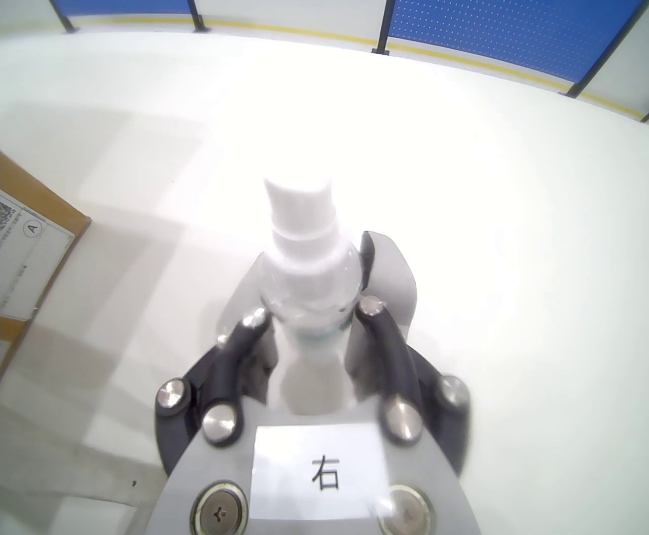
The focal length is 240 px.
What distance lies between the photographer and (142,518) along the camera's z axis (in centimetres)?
12.8

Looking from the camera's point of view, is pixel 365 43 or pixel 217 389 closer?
pixel 217 389

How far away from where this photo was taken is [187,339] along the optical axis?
0.169 m

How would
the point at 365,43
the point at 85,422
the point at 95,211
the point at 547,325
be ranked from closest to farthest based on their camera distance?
the point at 85,422, the point at 547,325, the point at 95,211, the point at 365,43

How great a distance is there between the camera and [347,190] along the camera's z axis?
22.3 cm

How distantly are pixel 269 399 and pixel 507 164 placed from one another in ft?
1.014

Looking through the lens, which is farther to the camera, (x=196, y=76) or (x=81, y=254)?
(x=196, y=76)

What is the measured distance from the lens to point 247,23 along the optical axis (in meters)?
1.868

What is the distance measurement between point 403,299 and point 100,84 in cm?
43.5

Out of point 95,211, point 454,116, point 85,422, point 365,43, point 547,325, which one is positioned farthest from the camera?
point 365,43

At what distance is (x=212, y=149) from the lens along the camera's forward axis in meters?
0.240

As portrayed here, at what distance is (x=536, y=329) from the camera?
177 mm

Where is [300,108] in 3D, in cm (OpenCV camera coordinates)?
(-1.9, -16.9, 26.7)

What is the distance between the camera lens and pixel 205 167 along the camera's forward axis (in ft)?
0.758

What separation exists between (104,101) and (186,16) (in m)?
2.586

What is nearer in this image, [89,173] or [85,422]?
[85,422]

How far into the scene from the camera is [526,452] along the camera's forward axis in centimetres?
14.5

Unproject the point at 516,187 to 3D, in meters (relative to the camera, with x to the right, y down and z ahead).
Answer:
(0.196, -0.072, 0.230)

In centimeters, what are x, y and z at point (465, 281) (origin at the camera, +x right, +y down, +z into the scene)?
(11.7, 1.8, 19.1)

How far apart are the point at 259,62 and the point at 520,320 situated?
1.303 ft

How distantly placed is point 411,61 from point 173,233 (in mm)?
363

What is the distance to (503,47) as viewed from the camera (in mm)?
1567

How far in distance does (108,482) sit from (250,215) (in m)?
0.202
